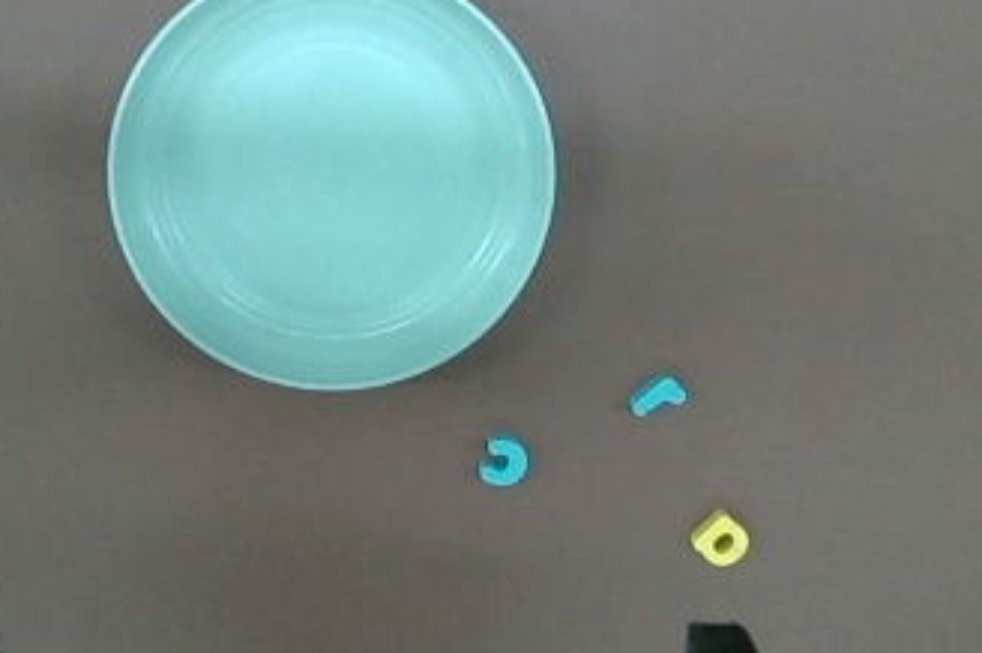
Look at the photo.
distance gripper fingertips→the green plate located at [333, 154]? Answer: 382 millimetres in a straight line.
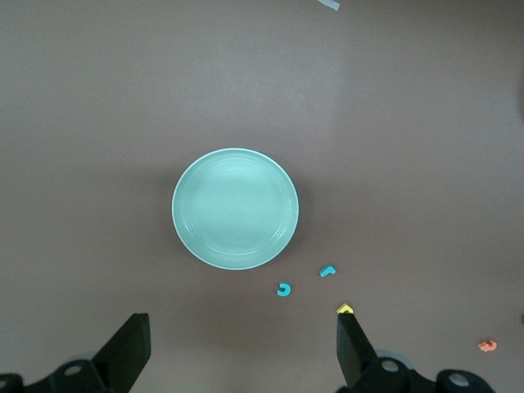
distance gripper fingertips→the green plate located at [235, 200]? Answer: 359 millimetres in a straight line.
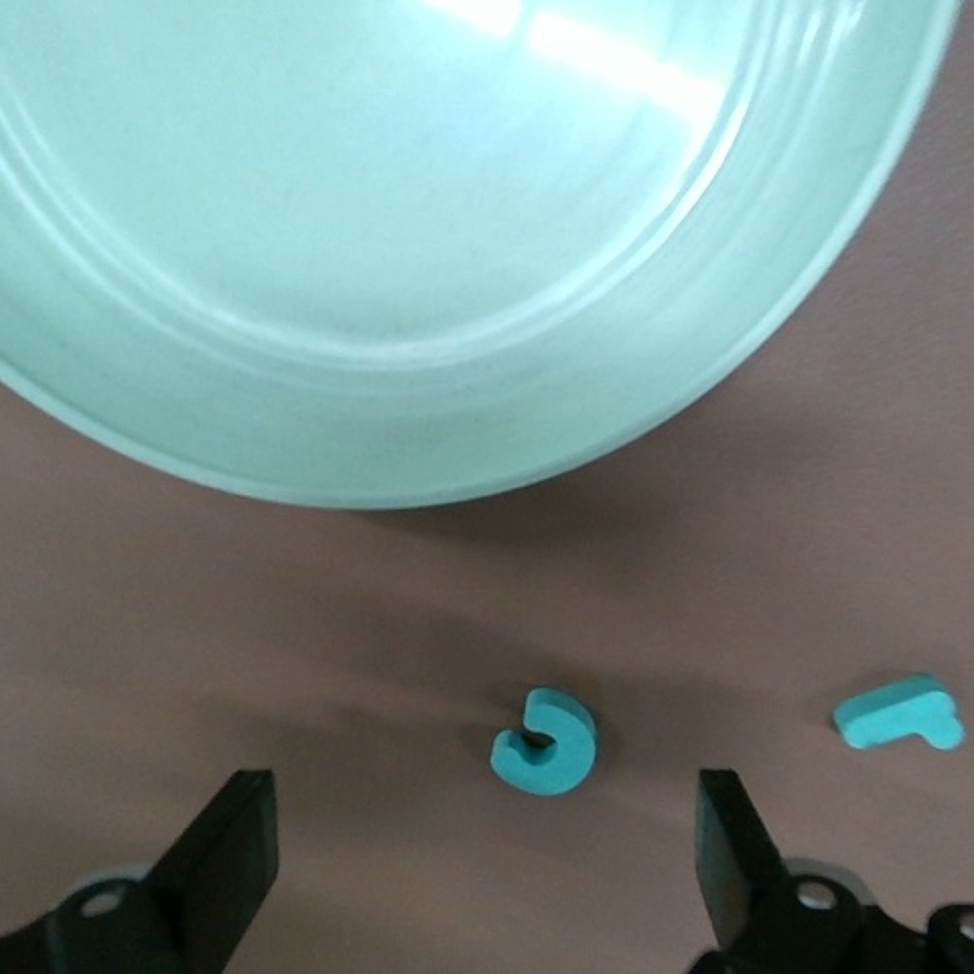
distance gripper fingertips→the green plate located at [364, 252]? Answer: 113 millimetres in a straight line.
